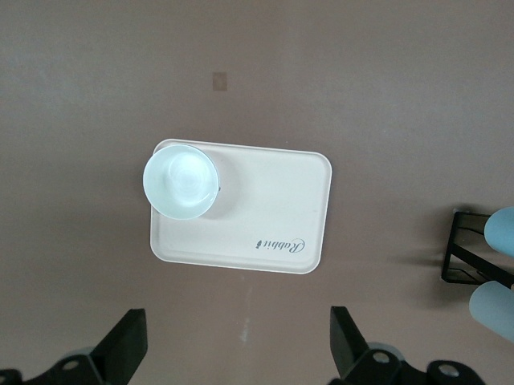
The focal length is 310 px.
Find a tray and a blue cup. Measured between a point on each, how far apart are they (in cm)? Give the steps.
Tray: at (273, 200), depth ≈ 54.5 cm
Blue cup: at (502, 231), depth ≈ 44.3 cm
Gap in the image plane ≈ 32.7 cm
Depth gap = 54.5 - 44.3 = 10.2 cm
Straight-line distance = √(gap in the image plane² + depth gap²) = √(32.7² + 10.2²) = 34.3 cm
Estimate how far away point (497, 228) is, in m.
0.45
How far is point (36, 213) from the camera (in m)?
0.56
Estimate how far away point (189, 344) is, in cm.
60.1
